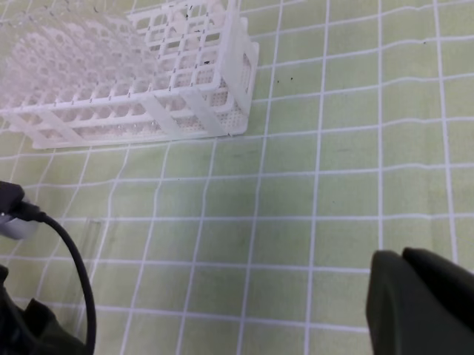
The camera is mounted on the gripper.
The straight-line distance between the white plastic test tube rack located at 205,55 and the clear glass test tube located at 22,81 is 19.8 cm.
